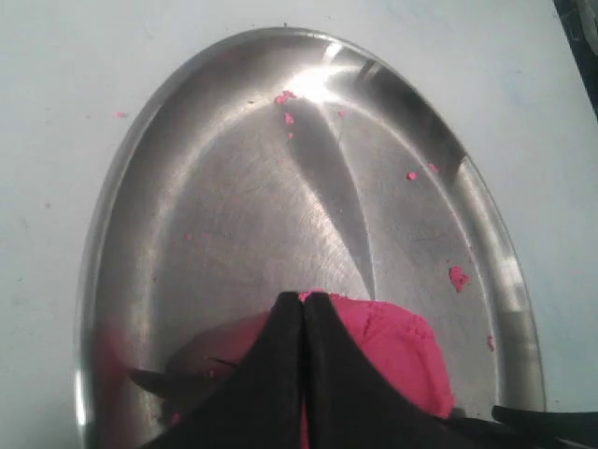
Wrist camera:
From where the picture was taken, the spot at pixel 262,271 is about 17 centimeters away.
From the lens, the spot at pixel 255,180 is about 19 centimeters away.
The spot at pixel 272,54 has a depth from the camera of 20 centimeters.
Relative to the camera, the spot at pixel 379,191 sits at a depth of 24 centimeters.
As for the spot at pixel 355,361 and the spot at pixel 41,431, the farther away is the spot at pixel 41,431.
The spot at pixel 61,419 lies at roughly 12 centimeters from the camera.
